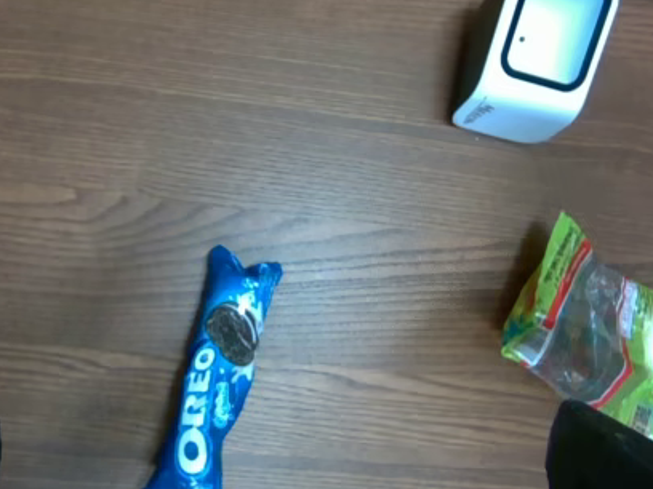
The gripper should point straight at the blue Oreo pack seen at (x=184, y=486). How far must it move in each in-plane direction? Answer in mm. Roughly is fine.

56 left and 235 down

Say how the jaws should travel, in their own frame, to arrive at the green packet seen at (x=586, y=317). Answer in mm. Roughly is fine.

258 right, 162 down and 278 forward

